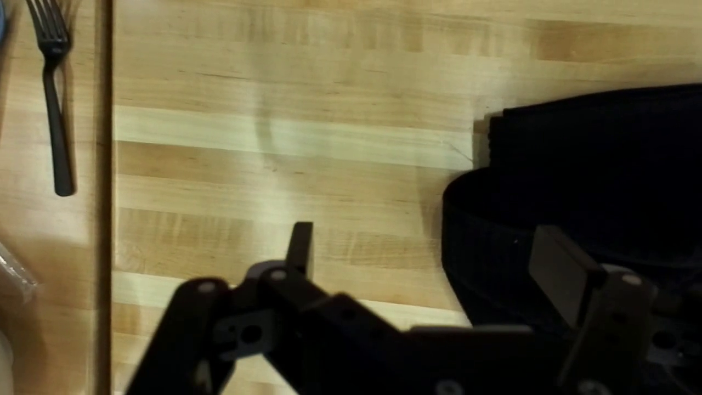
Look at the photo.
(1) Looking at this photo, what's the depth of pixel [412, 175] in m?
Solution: ~0.292 metres
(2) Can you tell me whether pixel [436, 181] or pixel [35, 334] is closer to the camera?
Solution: pixel [436, 181]
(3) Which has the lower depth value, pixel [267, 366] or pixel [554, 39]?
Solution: pixel [554, 39]
